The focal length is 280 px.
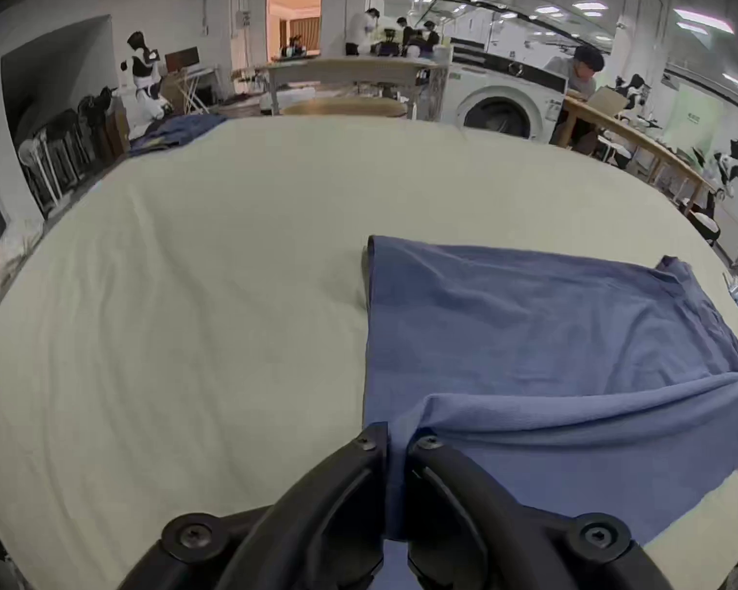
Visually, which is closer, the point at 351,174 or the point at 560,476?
the point at 560,476

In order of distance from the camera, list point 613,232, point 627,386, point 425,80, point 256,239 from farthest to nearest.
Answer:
1. point 425,80
2. point 613,232
3. point 256,239
4. point 627,386

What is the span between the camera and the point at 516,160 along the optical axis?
1.771ft

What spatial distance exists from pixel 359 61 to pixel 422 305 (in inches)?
49.00

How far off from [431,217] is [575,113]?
138.2 cm

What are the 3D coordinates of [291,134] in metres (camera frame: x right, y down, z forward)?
(-0.188, -0.377, 0.568)

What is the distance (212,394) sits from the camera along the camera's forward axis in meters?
0.178

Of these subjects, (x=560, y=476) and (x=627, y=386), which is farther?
(x=627, y=386)

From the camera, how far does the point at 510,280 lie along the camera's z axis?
23.7 centimetres

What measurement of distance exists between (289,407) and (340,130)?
624 mm

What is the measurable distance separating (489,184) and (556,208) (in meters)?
0.128

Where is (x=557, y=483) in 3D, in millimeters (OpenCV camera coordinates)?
(113, 116, 115)

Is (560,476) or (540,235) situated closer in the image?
(560,476)

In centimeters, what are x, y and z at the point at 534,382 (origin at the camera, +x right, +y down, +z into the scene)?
(11.3, 6.0, 16.0)

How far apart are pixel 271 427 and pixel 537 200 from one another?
0.499m

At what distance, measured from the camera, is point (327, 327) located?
221mm

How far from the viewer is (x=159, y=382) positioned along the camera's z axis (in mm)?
178

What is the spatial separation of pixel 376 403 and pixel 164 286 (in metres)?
0.245

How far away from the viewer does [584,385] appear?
0.504 feet

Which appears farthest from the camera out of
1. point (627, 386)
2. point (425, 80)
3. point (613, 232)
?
point (425, 80)

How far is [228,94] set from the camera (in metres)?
3.980

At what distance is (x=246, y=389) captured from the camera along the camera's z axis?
0.183 metres

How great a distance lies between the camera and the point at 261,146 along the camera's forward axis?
0.510 m
